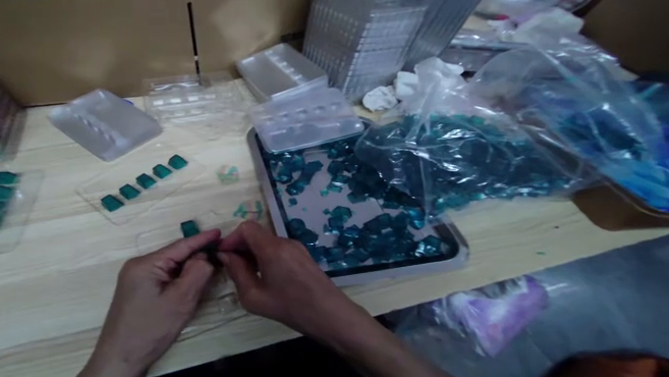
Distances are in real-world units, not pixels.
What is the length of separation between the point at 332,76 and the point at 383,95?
0.324 ft

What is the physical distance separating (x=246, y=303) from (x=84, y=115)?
0.425 meters

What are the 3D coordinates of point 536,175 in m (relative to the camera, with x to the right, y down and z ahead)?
(0.236, -0.026, 0.480)

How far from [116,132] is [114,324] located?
342 millimetres

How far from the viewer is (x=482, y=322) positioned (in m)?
0.543

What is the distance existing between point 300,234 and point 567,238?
12.73 inches

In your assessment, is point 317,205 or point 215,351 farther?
point 317,205

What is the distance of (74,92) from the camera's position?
415mm

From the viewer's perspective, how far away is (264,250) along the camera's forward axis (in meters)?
0.272

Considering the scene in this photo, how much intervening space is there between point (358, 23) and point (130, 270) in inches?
18.27

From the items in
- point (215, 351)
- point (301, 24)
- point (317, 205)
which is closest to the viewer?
point (215, 351)

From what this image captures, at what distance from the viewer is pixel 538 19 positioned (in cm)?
77.8

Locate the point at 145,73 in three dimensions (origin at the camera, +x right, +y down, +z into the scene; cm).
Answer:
(-28.9, -23.7, 42.6)

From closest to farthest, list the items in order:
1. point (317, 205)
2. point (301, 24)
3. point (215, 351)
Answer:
1. point (215, 351)
2. point (317, 205)
3. point (301, 24)

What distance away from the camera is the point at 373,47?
46.7 cm

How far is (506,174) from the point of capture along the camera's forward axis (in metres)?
0.462

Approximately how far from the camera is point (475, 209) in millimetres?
472

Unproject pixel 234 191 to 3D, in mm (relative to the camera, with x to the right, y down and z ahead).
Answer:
(-132, 6, 418)

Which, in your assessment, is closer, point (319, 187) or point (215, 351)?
point (215, 351)

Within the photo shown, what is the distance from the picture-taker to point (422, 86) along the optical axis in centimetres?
53.2

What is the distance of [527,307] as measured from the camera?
610mm

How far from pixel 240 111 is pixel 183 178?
172mm
